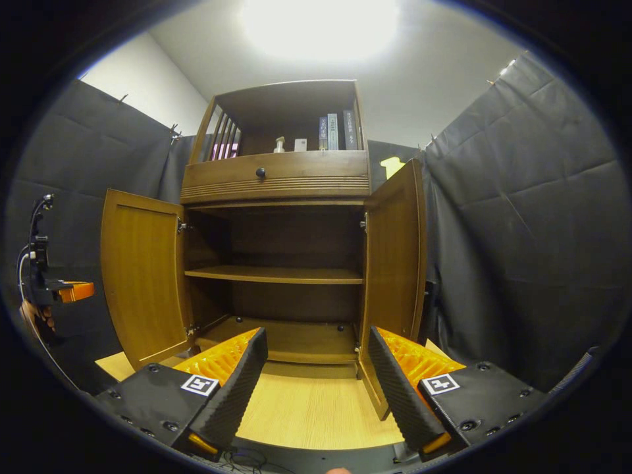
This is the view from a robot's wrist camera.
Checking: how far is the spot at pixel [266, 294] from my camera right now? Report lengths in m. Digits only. 0.896
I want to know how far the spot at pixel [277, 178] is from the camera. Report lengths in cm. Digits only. 53.5
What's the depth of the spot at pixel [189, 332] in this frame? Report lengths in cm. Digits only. 53.3
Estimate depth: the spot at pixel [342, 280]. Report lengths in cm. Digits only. 50.8
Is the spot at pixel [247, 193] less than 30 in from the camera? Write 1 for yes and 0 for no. 1
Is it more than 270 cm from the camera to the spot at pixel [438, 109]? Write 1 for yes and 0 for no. 0
